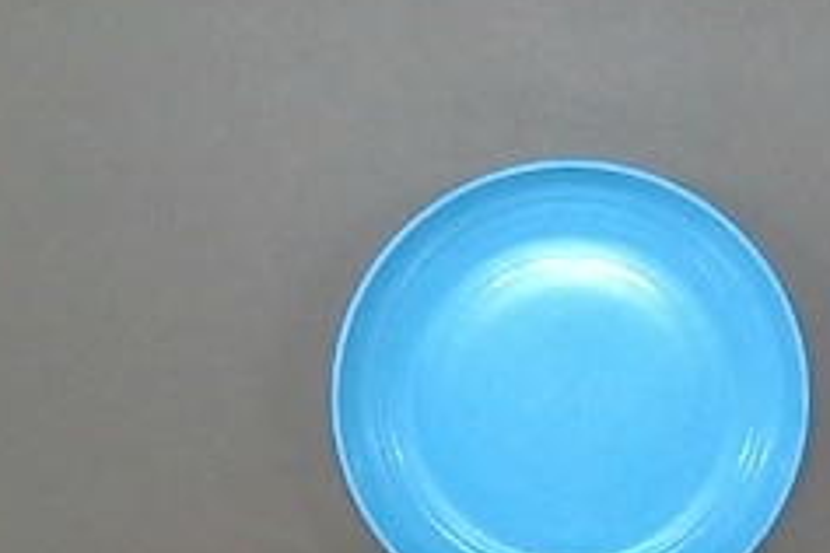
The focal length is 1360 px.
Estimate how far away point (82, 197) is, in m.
0.582
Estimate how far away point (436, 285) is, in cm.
57.4
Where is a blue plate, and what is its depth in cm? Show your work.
Position in the image: (572, 376)
Edges: (334, 399), (807, 399)
Span in the image = 807 − 334 = 473 px
Real span ≈ 19.6 cm
Distance from the camera = focal length × real span ÷ span in the image = 1360 × 19.6 ÷ 473 = 56.4 cm
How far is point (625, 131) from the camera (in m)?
0.573
